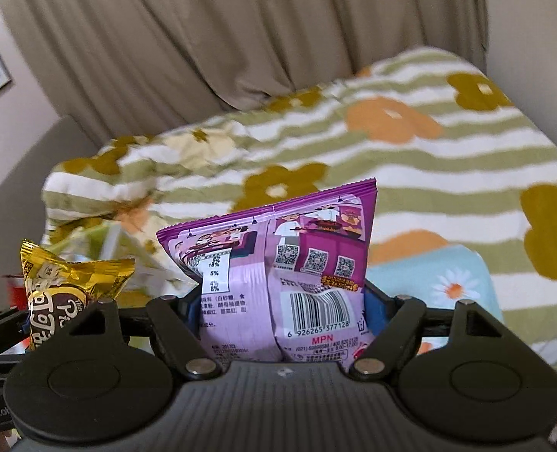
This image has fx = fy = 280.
| camera depth of the spot at (x=212, y=180) | 35.2 in |
| the spot at (x=147, y=50) camera distance | 41.0 in |
| depth at the spot at (x=439, y=184) | 21.6 in |
| the spot at (x=407, y=268) depth value | 11.9 in |
